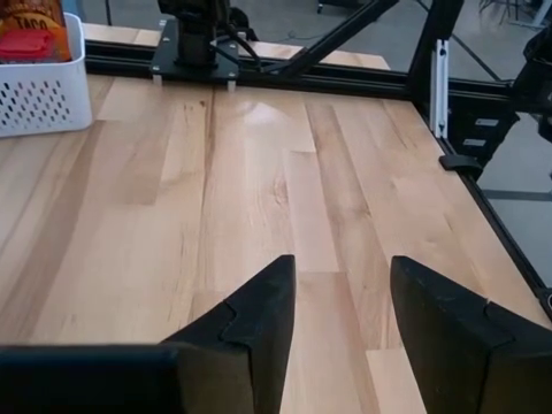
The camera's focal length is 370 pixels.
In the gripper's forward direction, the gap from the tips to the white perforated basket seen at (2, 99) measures 30 centimeters.
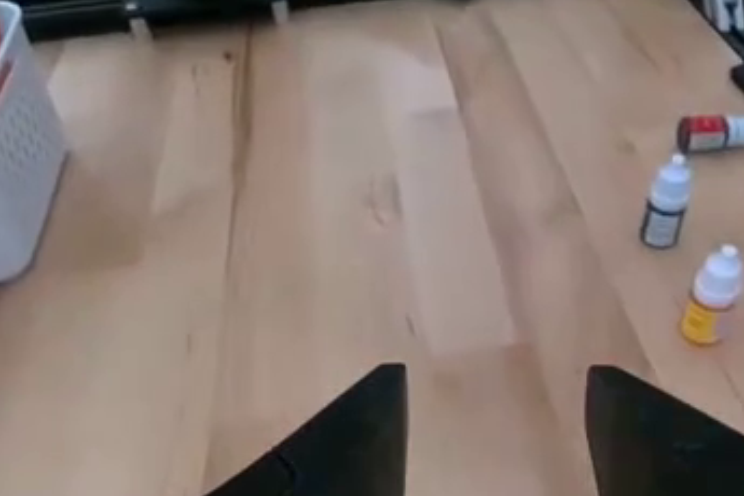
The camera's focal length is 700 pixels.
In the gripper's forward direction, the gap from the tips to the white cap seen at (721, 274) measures 17 centimeters.
